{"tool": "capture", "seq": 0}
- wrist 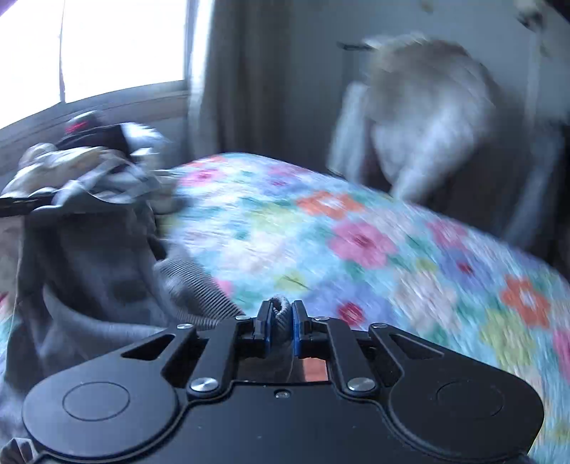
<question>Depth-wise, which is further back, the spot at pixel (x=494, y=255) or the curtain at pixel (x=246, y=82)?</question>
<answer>In terms of distance to the camera, between the spot at pixel (x=494, y=255) and the curtain at pixel (x=246, y=82) the larger belongs to the curtain at pixel (x=246, y=82).</answer>
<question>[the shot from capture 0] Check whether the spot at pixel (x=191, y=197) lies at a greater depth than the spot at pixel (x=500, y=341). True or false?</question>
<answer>True.</answer>
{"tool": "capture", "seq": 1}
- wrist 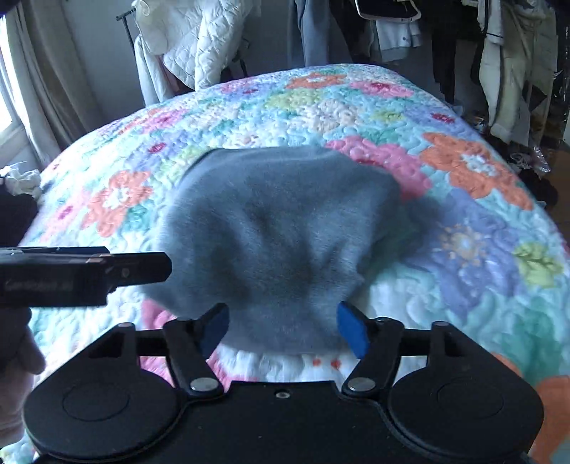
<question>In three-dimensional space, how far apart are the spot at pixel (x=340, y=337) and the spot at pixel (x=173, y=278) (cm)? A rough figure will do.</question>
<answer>The segment joining the spot at pixel (x=340, y=337) and the spot at pixel (x=173, y=278) has a length of 14cm.</answer>
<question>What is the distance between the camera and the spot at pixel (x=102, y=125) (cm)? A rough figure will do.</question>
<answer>Looking through the camera, the spot at pixel (x=102, y=125) is about 127cm away.</answer>
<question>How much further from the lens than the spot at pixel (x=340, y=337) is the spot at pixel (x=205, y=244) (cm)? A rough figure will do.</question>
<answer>The additional distance from the camera to the spot at pixel (x=205, y=244), beyond the spot at pixel (x=340, y=337), is 3cm.</answer>
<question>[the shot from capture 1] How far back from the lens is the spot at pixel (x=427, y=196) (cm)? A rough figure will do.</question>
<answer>Along the camera's viewing axis, the spot at pixel (x=427, y=196) is 27cm out.</answer>
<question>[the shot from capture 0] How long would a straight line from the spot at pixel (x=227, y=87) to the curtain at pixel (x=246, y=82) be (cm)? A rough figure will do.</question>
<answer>As the crow flies, the spot at pixel (x=227, y=87) to the curtain at pixel (x=246, y=82) is 13cm.</answer>
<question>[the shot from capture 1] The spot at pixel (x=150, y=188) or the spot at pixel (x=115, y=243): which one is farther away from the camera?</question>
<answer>As for the spot at pixel (x=150, y=188) and the spot at pixel (x=115, y=243), the farther away is the spot at pixel (x=150, y=188).</answer>
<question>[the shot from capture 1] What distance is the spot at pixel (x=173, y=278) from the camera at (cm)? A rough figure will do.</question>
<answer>The depth of the spot at pixel (x=173, y=278) is 20cm.</answer>
